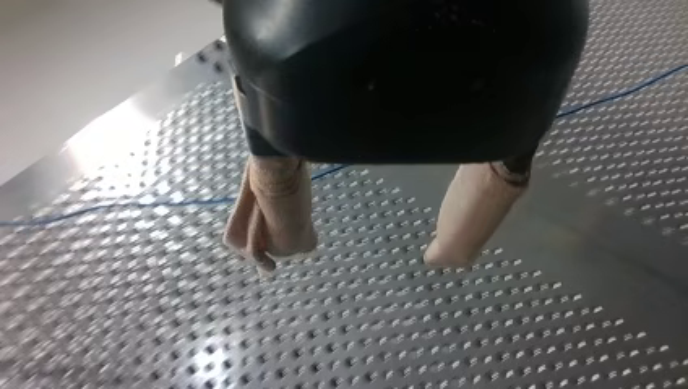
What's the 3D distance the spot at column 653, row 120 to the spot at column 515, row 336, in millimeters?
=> 344 millimeters
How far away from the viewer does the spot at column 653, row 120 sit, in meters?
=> 0.586 meters
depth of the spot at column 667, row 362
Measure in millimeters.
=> 419 millimeters
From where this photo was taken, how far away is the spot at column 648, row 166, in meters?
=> 0.544 meters
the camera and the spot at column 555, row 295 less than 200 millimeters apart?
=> No
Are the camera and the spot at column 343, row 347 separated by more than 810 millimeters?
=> No
